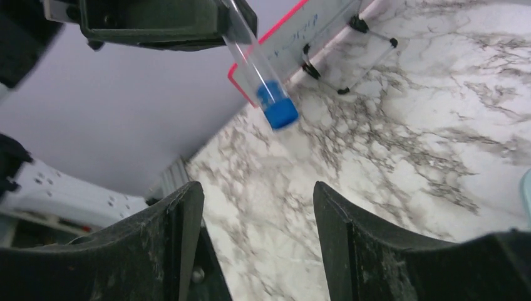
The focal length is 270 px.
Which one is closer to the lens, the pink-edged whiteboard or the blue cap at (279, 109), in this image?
In the depth comparison of the pink-edged whiteboard and the blue cap at (279, 109), the closer one is the blue cap.
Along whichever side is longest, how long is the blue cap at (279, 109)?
The actual length of the blue cap at (279, 109) is close to 1.8 centimeters.
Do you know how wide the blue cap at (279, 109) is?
From the image, the width of the blue cap at (279, 109) is estimated at 1.1 centimeters.
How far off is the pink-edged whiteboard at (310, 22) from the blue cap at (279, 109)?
Taking depth into account, the blue cap at (279, 109) and the pink-edged whiteboard at (310, 22) are 39.8 centimeters apart.
